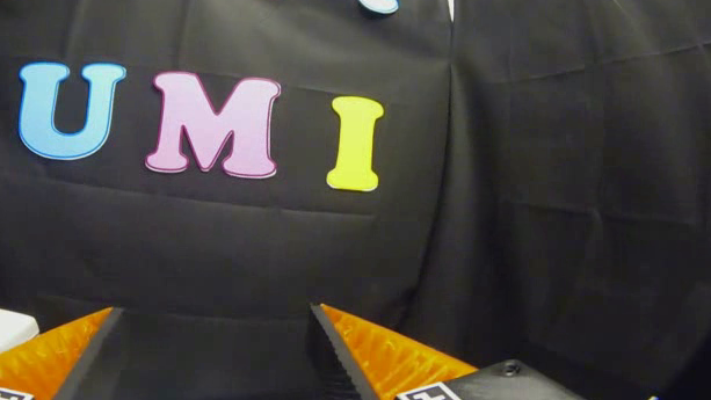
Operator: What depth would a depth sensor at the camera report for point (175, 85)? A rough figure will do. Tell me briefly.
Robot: About 35 inches from the camera.
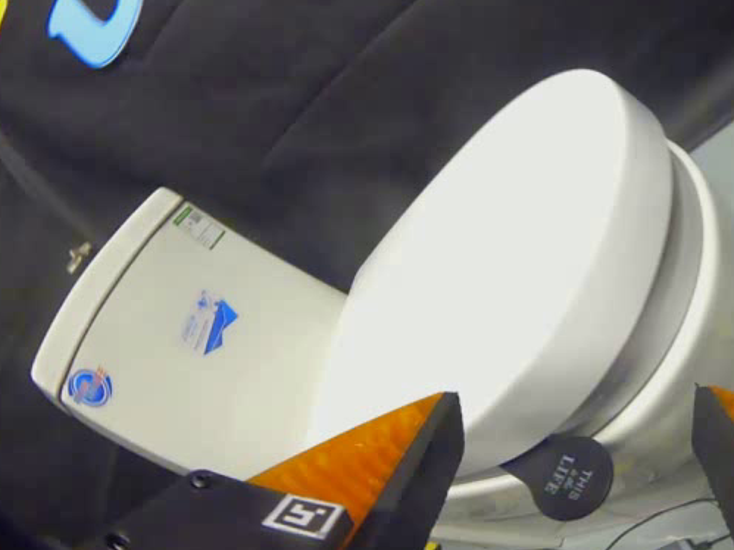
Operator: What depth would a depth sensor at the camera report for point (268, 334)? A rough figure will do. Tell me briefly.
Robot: About 23 inches from the camera.
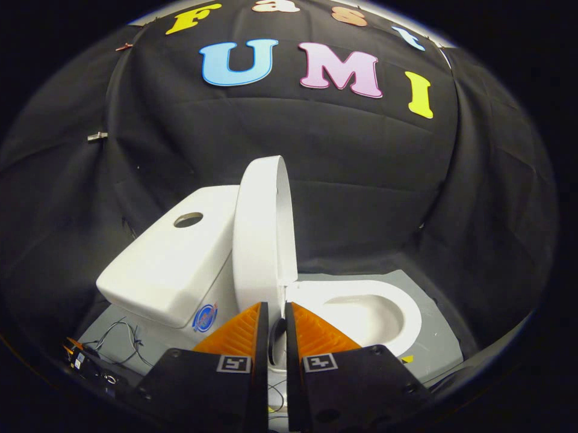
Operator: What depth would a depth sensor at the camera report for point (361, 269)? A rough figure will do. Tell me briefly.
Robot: About 48 inches from the camera.
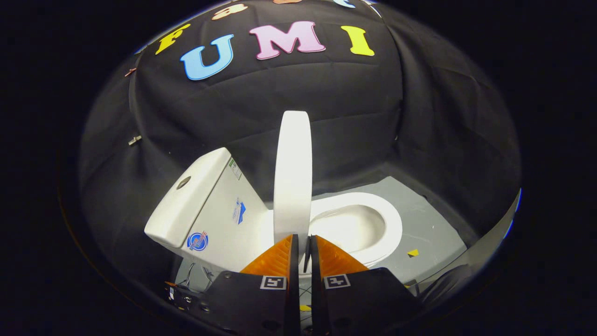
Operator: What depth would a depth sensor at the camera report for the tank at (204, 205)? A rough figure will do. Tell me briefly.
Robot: About 11 inches from the camera.
